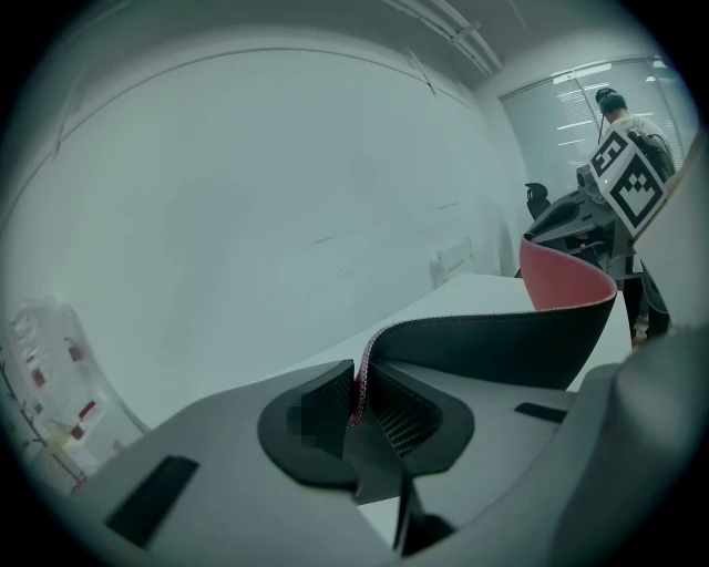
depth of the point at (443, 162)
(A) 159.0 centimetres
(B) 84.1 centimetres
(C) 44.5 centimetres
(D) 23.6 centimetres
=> B
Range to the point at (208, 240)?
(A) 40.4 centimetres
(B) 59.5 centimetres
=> A
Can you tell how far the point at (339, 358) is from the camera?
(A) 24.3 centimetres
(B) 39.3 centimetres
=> B
